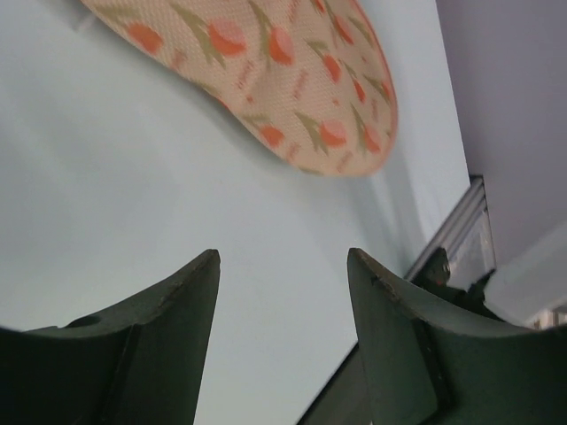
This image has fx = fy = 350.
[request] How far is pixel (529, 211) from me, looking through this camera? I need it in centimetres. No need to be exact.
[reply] 68 cm.
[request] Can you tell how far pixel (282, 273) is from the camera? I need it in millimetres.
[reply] 359 mm.
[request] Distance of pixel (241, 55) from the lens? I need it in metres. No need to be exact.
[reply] 0.24 m.
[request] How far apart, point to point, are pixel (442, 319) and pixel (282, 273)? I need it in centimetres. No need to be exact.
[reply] 29 cm.
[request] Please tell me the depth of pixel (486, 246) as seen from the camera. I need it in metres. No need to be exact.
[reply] 0.74 m.
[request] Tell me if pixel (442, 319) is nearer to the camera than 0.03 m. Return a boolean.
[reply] False
